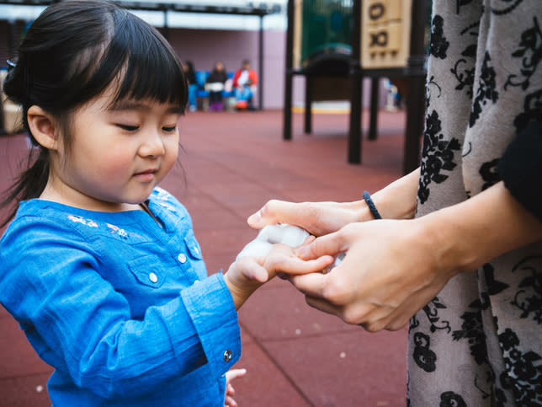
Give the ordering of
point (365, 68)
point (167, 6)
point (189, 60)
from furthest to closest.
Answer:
point (189, 60) → point (167, 6) → point (365, 68)

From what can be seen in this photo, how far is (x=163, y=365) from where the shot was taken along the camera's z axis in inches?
37.2

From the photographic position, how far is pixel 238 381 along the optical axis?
6.93 ft

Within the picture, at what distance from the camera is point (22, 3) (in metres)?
14.2

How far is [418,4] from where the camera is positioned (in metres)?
5.32

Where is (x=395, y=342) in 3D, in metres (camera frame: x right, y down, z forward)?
(0.54, 0.61, 2.41)

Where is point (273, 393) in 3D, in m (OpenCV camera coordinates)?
(0.01, 0.69, 2.01)

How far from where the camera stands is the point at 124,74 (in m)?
1.10

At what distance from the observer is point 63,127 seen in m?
1.13

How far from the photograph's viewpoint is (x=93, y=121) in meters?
1.09

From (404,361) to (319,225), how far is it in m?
1.28

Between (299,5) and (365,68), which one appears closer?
(365,68)

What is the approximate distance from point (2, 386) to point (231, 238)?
6.15ft

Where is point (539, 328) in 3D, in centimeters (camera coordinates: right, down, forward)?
(38, 18, 79)

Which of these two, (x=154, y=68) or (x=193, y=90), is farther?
(x=193, y=90)

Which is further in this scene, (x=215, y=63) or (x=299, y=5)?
(x=215, y=63)

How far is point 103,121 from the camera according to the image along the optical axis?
1.08m

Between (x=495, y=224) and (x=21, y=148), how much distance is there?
764cm

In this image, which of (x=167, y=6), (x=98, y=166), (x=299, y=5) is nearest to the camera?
(x=98, y=166)

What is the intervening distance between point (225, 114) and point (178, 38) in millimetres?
5494

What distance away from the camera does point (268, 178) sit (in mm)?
5790

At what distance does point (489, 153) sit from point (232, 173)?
546 centimetres

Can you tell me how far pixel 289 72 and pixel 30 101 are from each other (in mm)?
8616
